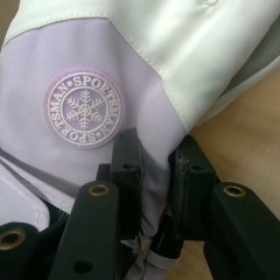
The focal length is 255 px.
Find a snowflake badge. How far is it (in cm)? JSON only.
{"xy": [82, 108], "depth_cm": 9.0}
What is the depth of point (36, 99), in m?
0.09
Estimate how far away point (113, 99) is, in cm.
9.0
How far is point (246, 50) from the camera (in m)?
0.09
